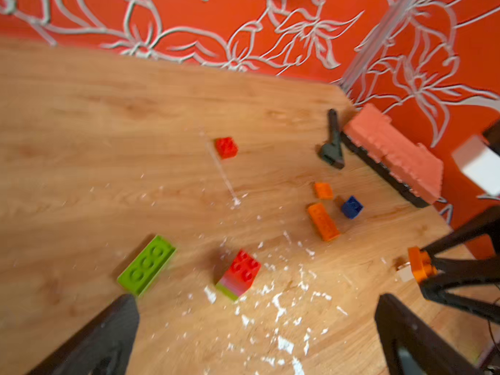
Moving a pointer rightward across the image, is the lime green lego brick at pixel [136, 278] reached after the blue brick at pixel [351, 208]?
no
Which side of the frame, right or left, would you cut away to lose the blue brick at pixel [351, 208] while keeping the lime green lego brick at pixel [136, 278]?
right
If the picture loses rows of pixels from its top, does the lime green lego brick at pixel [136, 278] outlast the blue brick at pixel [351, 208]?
yes
